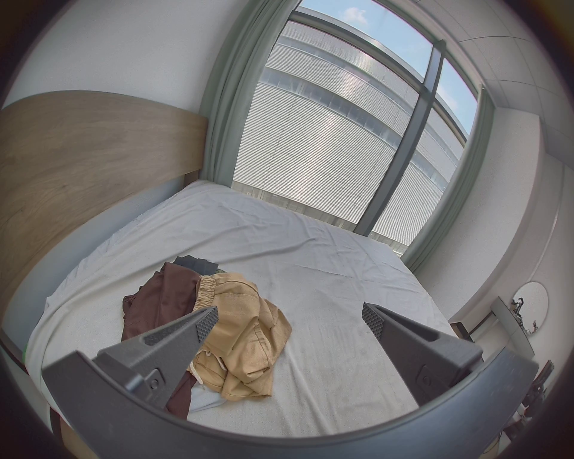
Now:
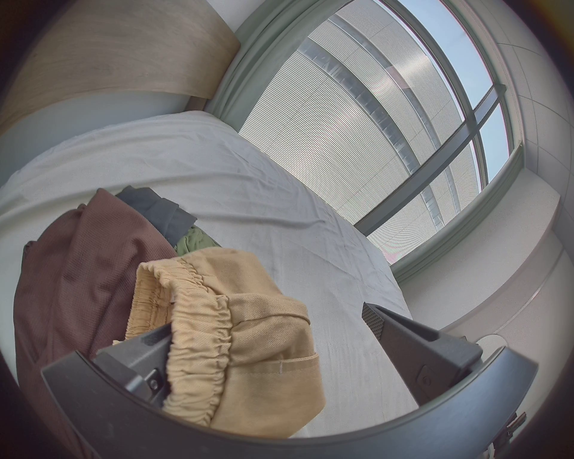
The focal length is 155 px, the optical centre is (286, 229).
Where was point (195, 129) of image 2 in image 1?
[199, 200]
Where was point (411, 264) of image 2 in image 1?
[420, 246]
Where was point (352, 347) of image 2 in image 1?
[344, 327]
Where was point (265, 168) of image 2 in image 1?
[258, 212]
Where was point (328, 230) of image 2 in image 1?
[319, 245]
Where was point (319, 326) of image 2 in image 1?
[310, 314]
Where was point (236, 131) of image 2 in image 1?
[228, 186]
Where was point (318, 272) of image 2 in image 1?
[308, 279]
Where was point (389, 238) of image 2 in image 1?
[389, 230]
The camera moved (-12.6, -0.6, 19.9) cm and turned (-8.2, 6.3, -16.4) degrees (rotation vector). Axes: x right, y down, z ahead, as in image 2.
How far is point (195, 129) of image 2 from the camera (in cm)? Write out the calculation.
Match in image 1: (199, 200)
Lens distortion: too large to triangulate
Depth by eye ≈ 52.8 cm
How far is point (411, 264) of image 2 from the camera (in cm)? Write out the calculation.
Match in image 1: (420, 246)
Lens distortion: too large to triangulate
Depth by eye ≈ 149.0 cm
